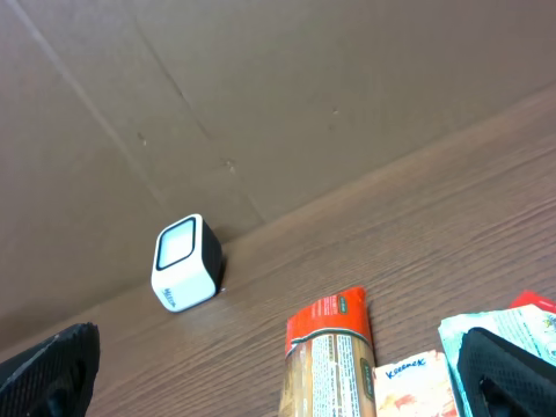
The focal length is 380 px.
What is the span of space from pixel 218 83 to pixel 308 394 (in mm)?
450

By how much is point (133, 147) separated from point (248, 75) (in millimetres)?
226

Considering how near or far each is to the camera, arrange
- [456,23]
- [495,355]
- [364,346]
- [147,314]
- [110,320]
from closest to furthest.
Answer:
[495,355] < [364,346] < [456,23] < [147,314] < [110,320]

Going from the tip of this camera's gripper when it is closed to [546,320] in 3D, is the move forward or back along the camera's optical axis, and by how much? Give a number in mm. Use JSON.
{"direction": "forward", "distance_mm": 130}

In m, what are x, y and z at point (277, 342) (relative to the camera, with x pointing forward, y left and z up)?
(0.388, 0.000, -0.138)

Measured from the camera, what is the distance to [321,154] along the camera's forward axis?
60.0 centimetres

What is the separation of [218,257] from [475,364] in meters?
0.513

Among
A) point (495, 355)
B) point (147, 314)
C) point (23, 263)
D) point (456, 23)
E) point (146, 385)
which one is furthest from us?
point (23, 263)

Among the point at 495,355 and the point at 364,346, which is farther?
the point at 364,346

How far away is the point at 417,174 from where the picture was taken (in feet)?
1.713

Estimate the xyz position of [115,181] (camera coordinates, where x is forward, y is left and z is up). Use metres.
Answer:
(0.650, 0.281, 0.047)

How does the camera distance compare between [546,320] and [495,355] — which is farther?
[546,320]

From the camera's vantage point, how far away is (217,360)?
41.4 centimetres

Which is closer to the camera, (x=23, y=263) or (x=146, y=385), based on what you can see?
(x=146, y=385)

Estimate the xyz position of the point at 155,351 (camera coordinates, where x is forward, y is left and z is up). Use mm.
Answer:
(499, 162, -190)

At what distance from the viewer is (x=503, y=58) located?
1.694 feet

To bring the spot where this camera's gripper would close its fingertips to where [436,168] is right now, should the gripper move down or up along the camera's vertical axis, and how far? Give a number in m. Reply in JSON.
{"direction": "up", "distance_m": 0.089}

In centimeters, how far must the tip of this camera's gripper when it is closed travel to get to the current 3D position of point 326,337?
21.3

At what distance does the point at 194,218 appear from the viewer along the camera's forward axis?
58.7 cm

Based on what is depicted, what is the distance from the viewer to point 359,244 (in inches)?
17.91

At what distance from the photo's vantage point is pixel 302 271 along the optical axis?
47.3 centimetres

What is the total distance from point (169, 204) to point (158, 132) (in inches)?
5.07

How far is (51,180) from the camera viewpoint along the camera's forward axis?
659 mm

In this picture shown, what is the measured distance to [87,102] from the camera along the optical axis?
0.590m

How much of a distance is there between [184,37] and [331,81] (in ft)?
0.725

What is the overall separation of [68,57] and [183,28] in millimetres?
184

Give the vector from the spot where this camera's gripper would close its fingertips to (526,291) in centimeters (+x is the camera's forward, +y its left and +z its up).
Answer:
(18.7, -18.9, -2.9)
